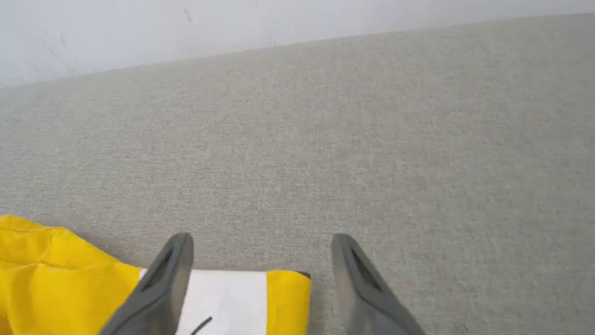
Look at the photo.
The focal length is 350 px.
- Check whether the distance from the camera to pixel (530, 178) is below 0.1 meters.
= No.
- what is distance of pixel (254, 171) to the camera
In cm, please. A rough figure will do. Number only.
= 26
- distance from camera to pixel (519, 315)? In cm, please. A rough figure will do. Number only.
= 17
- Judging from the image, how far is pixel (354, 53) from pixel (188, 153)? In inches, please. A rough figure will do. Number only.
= 8
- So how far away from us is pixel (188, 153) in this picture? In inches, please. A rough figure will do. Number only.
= 11
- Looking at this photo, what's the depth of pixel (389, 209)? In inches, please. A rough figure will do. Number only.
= 9
